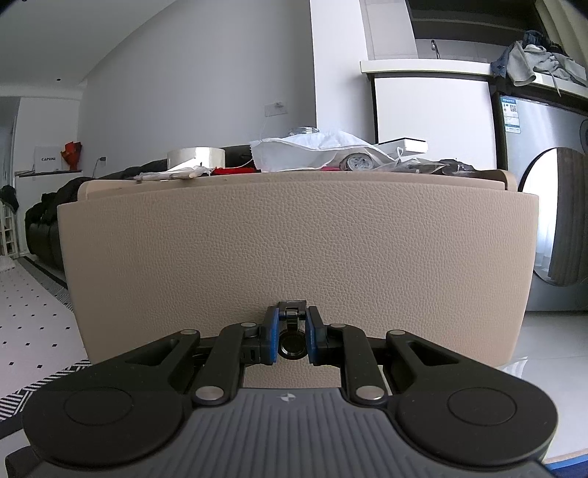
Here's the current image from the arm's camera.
Query: Given 190 inches, is the surface at (136, 108) nearer the camera than that?
Result: yes
Query: Given 9.5 inches, is the surface at (266, 206) nearer the camera than that?
Result: yes
Query: Given 40 inches, is the surface at (186, 71) nearer the camera than that?
Result: no
Query: Given 5 inches, is the surface at (391, 274) nearer the camera than that?
Result: no
Query: Given 50 inches, is the surface at (405, 113) nearer the camera than that?
Result: yes
Query: Given 44 inches, is the surface at (309, 72) nearer the camera than that?
Result: no
